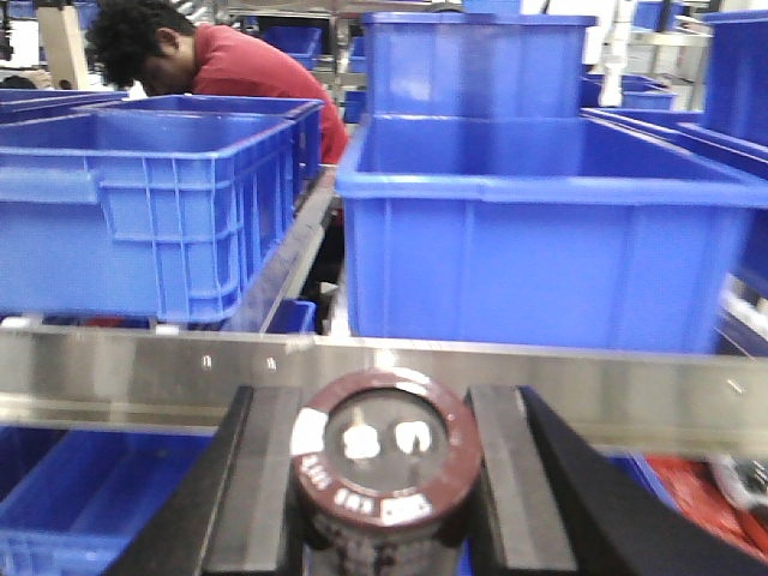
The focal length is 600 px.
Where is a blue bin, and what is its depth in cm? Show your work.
Location: (582, 233)
Edges: (346, 221), (742, 241)
Size in pixels = √((742 - 346)² + (241 - 221)²) = 397 px
Real size ≈ 32.0 cm
Distance = focal length · real size / size in pixels = 600 · 32.0 / 397 = 48.4 cm
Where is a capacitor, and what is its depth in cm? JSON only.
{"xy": [385, 443], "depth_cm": 9.5}
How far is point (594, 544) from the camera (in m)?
0.074
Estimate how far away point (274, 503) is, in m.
0.081
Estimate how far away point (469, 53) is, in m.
0.880
